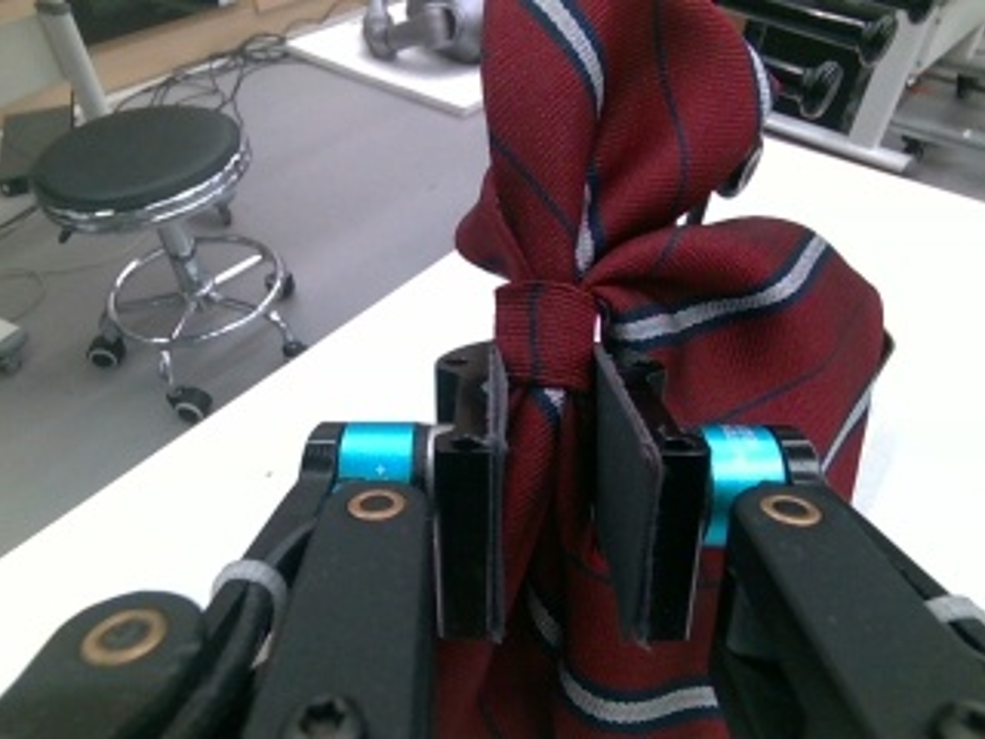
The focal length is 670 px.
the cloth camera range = 10 centimetres
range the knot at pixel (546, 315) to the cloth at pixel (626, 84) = 4 centimetres
